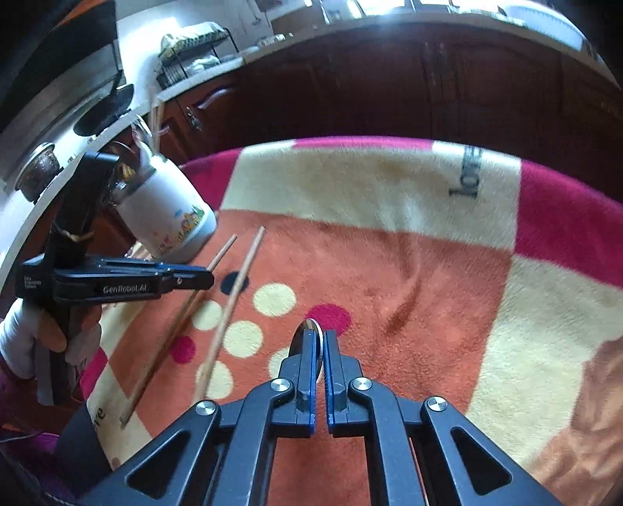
Answer this for the image: point (169, 234) closer to the camera than point (307, 78)? Answer yes or no.
=> yes
What's the camera depth reading for point (264, 420)? [centimeters]
=> 6.2 cm
Depth to point (153, 143), please. [centimeters]
=> 19.7 cm
distance camera point (312, 301)
[centimeters]
=> 18.4 cm
Please estimate how far point (312, 301) lies from point (182, 253). [centimeters]
=> 18.4 cm
